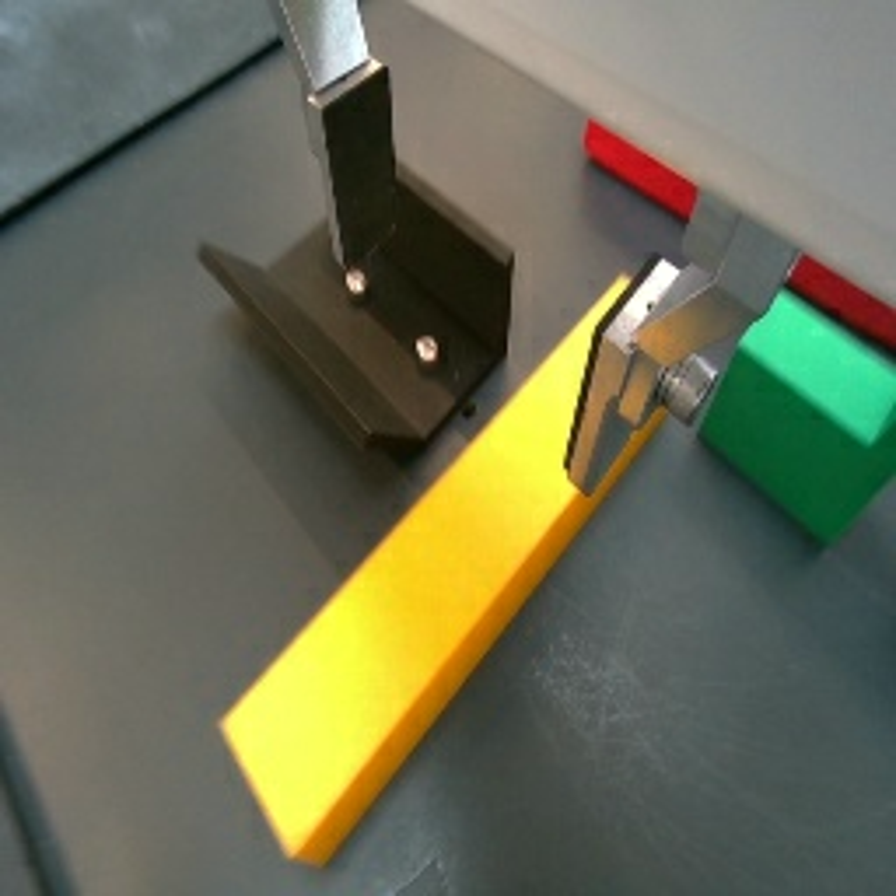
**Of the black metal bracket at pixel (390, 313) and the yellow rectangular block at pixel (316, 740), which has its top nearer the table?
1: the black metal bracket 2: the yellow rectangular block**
2

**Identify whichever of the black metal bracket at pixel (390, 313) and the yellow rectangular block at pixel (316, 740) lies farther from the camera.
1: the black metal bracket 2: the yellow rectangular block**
1

